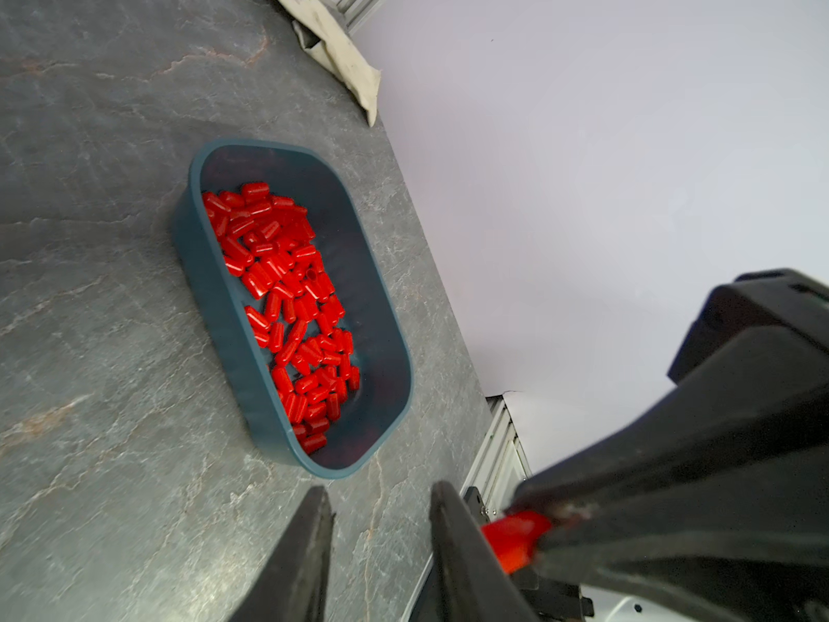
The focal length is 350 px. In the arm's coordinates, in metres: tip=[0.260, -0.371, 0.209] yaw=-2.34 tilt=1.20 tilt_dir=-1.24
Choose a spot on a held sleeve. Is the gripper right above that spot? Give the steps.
Held sleeve: pixel (513, 535)
Going straight down, the gripper lands at: (124, 510)
Offset right in the image ≈ 0.017 m
Offset up in the image ≈ -0.006 m
Image right, in the arm's axes = (cos(yaw), sin(yaw)) = (cos(-2.34), sin(-2.34)) = (-0.696, -0.718)
Image up, in the arm's axes = (-sin(yaw), cos(yaw)) = (0.718, -0.696)
Move = offset right × image right + offset up × image up = 0.017 × (-0.696, -0.718) + (-0.006) × (0.718, -0.696) = (-0.016, -0.008) m
New position = tip + move = (0.260, -0.371) + (-0.016, -0.008) = (0.244, -0.379) m
Distance to move = √((-0.016)² + (-0.008)²) = 0.018 m
Lined up (within 0.02 m)? 0.018 < 0.02, so yes
